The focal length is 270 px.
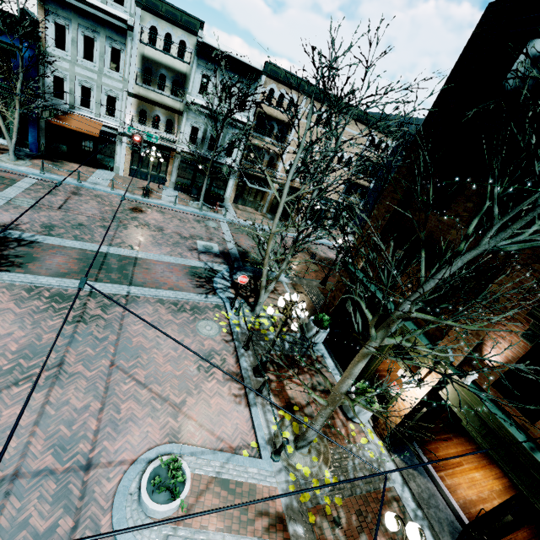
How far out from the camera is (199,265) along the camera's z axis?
49.7ft

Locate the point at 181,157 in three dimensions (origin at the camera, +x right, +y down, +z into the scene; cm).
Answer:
(-763, -975, 2336)

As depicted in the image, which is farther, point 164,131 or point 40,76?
point 164,131

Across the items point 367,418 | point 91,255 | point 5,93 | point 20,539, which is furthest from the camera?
point 5,93

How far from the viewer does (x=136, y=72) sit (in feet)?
64.7

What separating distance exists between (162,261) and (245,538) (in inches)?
455

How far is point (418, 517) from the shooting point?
300 inches

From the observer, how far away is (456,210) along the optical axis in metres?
8.27

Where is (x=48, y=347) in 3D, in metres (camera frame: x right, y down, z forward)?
(-6.70, 2.34, 8.17)

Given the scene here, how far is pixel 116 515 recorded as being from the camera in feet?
18.1

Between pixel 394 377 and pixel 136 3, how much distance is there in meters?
27.2

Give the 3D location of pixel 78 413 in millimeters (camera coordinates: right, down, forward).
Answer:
(-4935, 3715, 6973)

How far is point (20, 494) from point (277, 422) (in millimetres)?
5759

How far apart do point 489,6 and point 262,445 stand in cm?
1455

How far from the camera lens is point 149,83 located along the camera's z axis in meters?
20.4

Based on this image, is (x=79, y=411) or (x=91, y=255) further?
(x=91, y=255)

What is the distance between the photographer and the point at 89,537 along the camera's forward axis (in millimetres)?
1839

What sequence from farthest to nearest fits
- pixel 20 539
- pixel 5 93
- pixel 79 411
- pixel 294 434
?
pixel 5 93, pixel 294 434, pixel 79 411, pixel 20 539

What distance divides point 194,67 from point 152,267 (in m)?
16.5

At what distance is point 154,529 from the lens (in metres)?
5.57

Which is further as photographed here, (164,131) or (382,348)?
(164,131)

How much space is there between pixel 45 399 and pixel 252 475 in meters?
5.72

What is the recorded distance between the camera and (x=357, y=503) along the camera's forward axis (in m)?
7.39
